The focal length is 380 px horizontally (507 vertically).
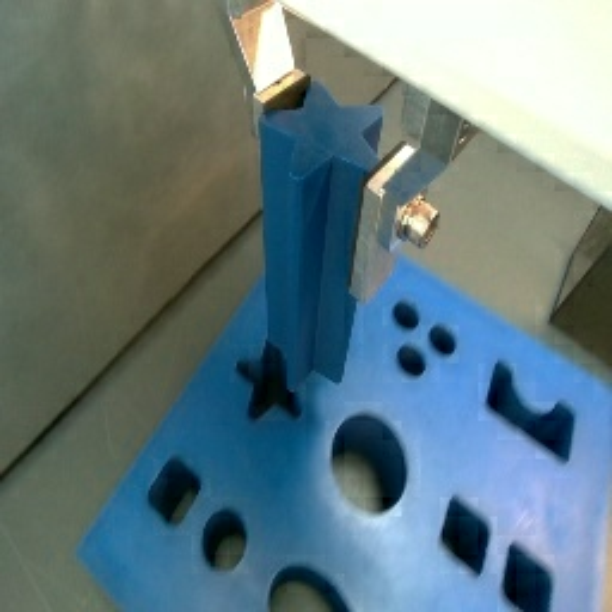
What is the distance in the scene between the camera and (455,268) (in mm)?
338

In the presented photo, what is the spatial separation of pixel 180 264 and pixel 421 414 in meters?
0.200

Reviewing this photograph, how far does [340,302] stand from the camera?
0.155 metres

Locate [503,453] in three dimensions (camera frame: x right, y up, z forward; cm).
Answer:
(11.6, -6.2, 21.1)

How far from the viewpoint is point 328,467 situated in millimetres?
203

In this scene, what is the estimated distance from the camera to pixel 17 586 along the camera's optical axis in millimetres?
211

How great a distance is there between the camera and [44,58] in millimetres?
238

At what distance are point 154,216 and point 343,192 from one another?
0.205 m

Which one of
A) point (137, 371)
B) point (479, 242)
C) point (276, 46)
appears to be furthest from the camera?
point (479, 242)

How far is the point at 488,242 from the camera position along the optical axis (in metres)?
0.357

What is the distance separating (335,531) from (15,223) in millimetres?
235

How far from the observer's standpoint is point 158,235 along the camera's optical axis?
288 mm

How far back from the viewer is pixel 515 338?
24.7cm

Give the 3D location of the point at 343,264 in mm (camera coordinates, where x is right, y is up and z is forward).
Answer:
(17, 13, 143)

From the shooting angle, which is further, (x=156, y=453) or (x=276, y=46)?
(x=156, y=453)

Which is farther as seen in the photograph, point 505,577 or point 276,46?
point 505,577

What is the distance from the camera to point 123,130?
26.8 centimetres

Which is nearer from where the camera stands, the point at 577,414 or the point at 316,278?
the point at 316,278

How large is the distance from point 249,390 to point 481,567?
0.140m

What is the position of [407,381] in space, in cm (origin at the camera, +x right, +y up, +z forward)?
(6.7, -3.3, 22.9)

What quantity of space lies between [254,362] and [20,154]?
0.176 meters

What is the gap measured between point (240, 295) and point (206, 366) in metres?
0.090

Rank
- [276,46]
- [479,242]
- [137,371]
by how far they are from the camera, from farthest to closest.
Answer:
1. [479,242]
2. [137,371]
3. [276,46]
